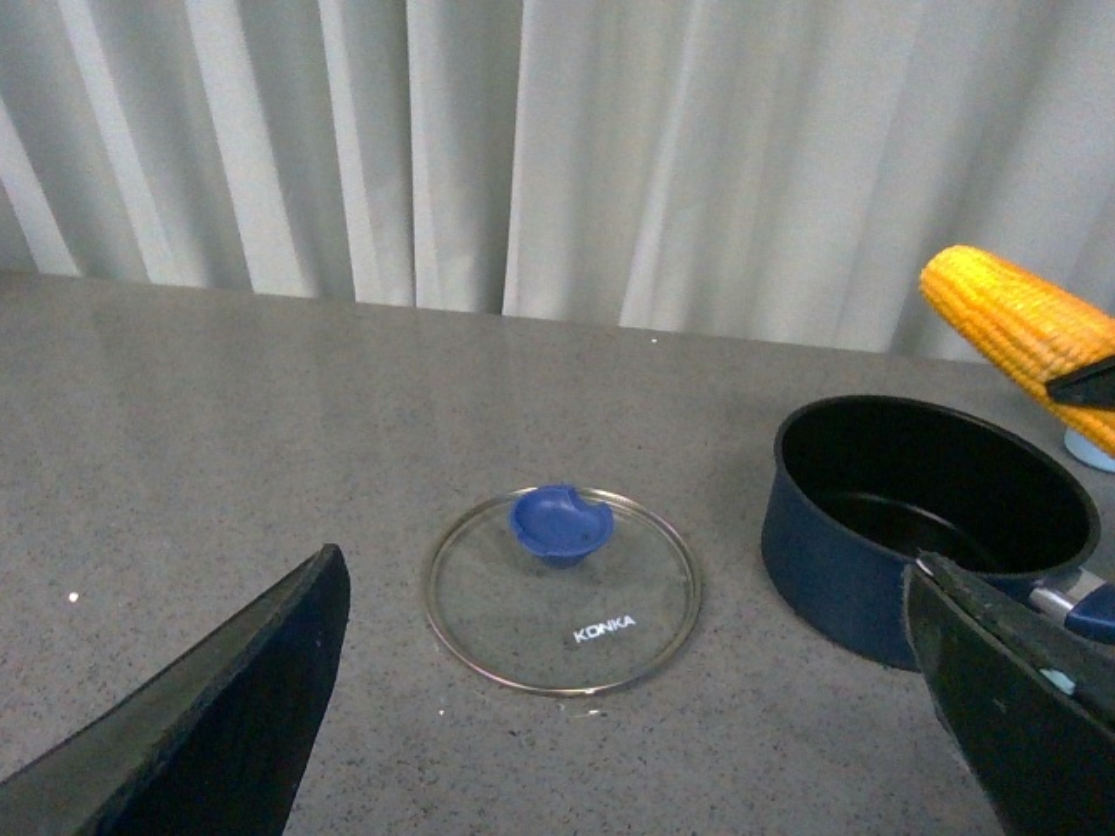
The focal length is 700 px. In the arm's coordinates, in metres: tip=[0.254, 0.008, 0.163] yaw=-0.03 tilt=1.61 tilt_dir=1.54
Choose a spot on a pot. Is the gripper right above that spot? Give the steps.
Pot: pixel (884, 479)
Spot straight below the gripper: below the picture
Gap right in the picture: about 0.226 m
Gap up in the picture: about 0.327 m
Picture right, in the arm's axes = (cos(yaw), sin(yaw)) = (cos(-0.03), sin(-0.03)) = (1.000, -0.030)
Picture up, in the arm's axes = (-sin(yaw), cos(yaw)) = (0.030, 1.000)
Move = gap right * picture right + gap up * picture up = 0.226 * (1.000, -0.030) + 0.327 * (0.030, 1.000) = (0.236, 0.320) m
Target = tip + move = (0.254, 0.008) + (0.236, 0.320) = (0.490, 0.328) m
Distance to move = sqrt(0.236^2 + 0.320^2) = 0.398 m
Lined up (within 0.02 m)? 0.398 >= 0.02, so no
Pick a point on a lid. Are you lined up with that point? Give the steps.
Lid: pixel (563, 591)
Spot straight below the gripper: below the picture
Gap right in the picture: about 0.004 m
Gap up in the picture: about 0.248 m
Picture right, in the arm's axes = (cos(yaw), sin(yaw)) = (cos(-0.03), sin(-0.03)) = (1.000, -0.030)
Picture up, in the arm's axes = (-sin(yaw), cos(yaw)) = (0.030, 1.000)
Move = gap right * picture right + gap up * picture up = 0.004 * (1.000, -0.030) + 0.248 * (0.030, 1.000) = (0.011, 0.248) m
Target = tip + move = (0.254, 0.008) + (0.011, 0.248) = (0.265, 0.256) m
Distance to move = sqrt(0.011^2 + 0.248^2) = 0.248 m
Lined up (within 0.02 m)? 0.248 >= 0.02, so no
